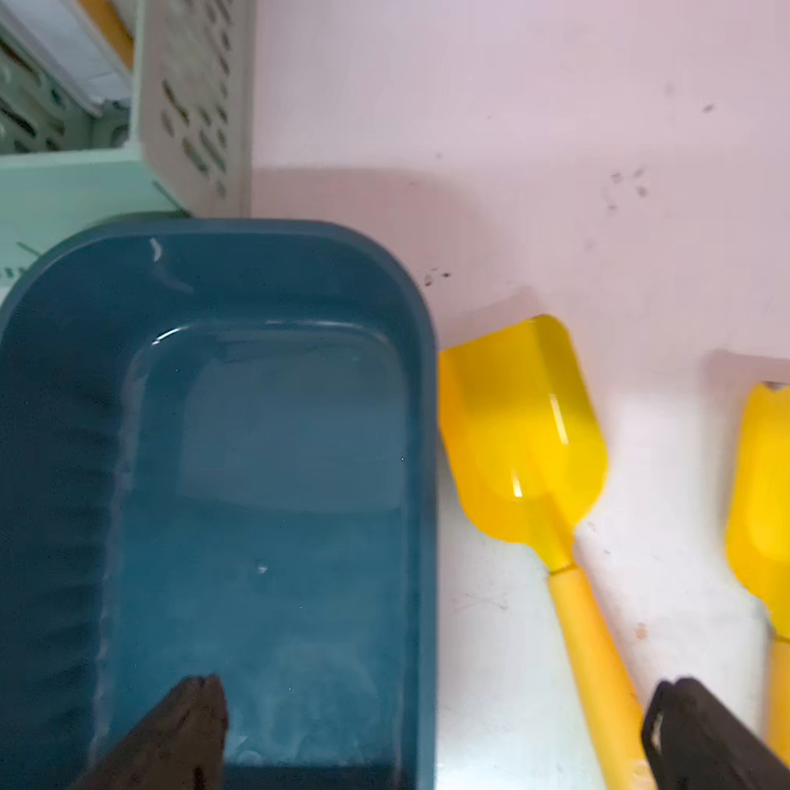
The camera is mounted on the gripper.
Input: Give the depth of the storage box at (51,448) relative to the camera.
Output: The camera is separated from the storage box at (51,448) by 9.2 in.
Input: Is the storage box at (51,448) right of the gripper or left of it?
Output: For alignment with the storage box at (51,448), the direction of travel is left.
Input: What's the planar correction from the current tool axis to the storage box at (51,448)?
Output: The sideways and vertical offset from the gripper's axis to the storage box at (51,448) is 7.1 in to the left and 1.2 in down.
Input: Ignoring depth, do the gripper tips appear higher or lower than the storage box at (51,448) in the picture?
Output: The gripper tips are lower in the picture.
